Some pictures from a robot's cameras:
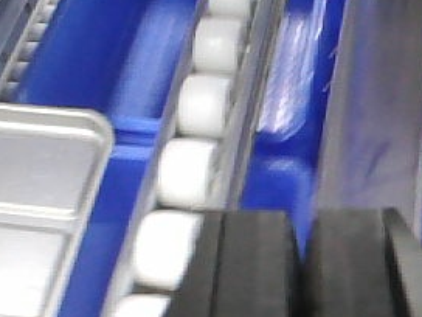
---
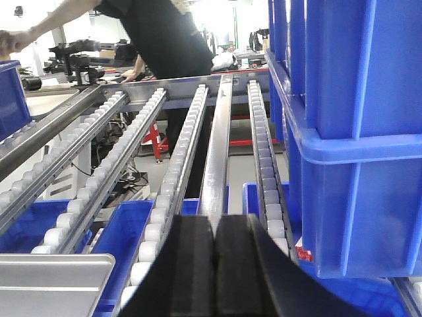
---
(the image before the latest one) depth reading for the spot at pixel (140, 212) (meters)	0.329
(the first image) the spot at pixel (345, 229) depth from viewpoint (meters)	0.108
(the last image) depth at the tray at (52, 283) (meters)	0.385
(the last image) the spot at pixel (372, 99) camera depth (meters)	0.261
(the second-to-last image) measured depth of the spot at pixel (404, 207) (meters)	0.300
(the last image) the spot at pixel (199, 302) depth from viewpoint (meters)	0.071
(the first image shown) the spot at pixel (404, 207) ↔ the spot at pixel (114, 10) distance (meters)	0.712
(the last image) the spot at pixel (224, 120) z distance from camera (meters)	0.795
